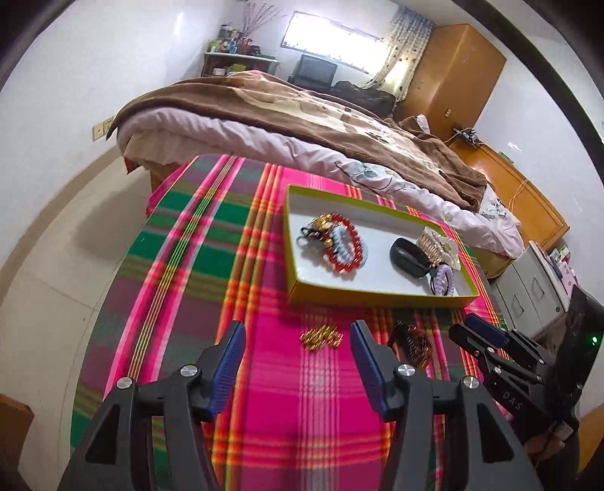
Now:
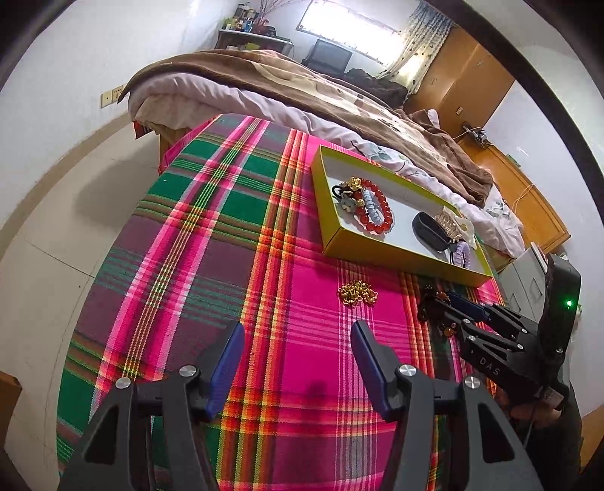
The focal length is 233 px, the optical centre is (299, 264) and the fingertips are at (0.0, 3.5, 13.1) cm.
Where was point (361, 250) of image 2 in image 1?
[323, 297]
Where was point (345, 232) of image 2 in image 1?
[301, 284]
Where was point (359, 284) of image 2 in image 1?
[323, 328]
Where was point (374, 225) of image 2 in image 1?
[343, 264]
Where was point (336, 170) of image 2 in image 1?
[306, 208]
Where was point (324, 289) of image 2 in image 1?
[287, 337]
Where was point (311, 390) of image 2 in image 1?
[273, 429]
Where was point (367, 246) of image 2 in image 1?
[328, 293]
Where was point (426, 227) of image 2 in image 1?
[404, 255]
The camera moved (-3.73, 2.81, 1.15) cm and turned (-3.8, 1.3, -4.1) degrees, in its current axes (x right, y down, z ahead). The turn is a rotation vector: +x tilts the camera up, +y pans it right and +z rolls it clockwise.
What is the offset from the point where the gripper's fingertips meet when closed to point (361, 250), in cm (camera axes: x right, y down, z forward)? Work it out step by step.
Match in image 1: (323, 297)
Lens distortion: small
Corrected for the turn = (323, 297) rotated by (3.8, -1.3, 4.1) degrees = (316, 283)
Shift in x = 316 - 361 = -45 px
Pixels from centre = 316 - 299 = 17 px
Depth = (focal length * move right - pixels from centre * move ahead) / shift = (233 * (-3.73) - 17 * 1.15) / (-45) = (-869.09 - 19.55) / (-45) = -888.64 / (-45) = 19.7 cm
Right of the camera ≈ 5.4 cm
Down from the camera ≈ -1.2 cm
Offset = (right, down, depth) - fingertips = (5.4, -1.2, 19.7) - (0.0, 3.5, 13.1) = (5.4, -4.7, 6.6) cm
Between the fingers? no
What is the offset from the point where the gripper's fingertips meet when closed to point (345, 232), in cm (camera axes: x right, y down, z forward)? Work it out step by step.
Match in image 1: (301, 284)
Lens distortion: small
Corrected for the turn = (301, 284) rotated by (3.8, -1.3, 4.1) degrees = (295, 268)
Shift in x = 295 - 345 = -50 px
Pixels from centre = 295 - 299 = -4 px
Depth = (focal length * move right - pixels from centre * move ahead) / shift = (233 * (-3.73) - (-4) * 1.15) / (-50) = (-869.09 - (-4.6)) / (-50) = -864.49 / (-50) = 17.3 cm
Right of the camera = (x - centre x) * depth / focal length = (345 - 299) * 17.3 / 233 = 3.4 cm
Down from the camera = (y - centre y) * depth / focal length = (232 - 264) * 17.3 / 233 = -2.4 cm
Offset = (right, down, depth) - fingertips = (3.4, -2.4, 17.3) - (0.0, 3.5, 13.1) = (3.4, -5.9, 4.2) cm
Between the fingers? no
